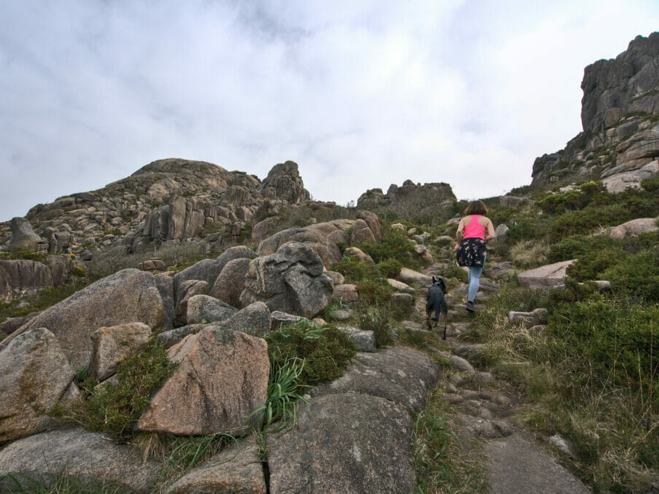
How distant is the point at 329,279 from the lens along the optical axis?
7.09 m

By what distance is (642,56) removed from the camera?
61947mm

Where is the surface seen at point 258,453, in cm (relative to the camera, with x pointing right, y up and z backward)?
(-66, -188, -268)

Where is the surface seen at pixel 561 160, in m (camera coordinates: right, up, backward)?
(41.54, 15.56, -55.90)

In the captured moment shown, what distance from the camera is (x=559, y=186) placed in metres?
26.7

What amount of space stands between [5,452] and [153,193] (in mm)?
52998

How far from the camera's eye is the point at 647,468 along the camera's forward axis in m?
2.66

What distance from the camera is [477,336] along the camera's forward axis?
6.35 m

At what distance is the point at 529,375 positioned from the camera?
443 cm

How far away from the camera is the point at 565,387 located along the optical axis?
3.93 metres

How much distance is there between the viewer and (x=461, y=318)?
24.7ft

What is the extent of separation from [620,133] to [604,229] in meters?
52.2

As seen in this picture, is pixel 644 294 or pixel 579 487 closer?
pixel 579 487

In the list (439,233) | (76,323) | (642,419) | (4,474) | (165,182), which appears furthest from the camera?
(165,182)

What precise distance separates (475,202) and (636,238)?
217 inches

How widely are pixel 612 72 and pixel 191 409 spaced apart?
95668 mm

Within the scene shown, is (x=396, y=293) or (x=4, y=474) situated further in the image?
(x=396, y=293)

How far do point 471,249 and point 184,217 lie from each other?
3135 cm

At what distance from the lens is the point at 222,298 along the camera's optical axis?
662 cm

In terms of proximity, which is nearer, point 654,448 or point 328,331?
point 654,448

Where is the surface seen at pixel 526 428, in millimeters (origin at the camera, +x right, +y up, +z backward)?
(2285, -2118, -3601)

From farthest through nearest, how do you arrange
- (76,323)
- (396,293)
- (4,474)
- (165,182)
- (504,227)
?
(165,182) > (504,227) > (396,293) > (76,323) > (4,474)

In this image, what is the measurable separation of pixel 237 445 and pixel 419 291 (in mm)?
7801
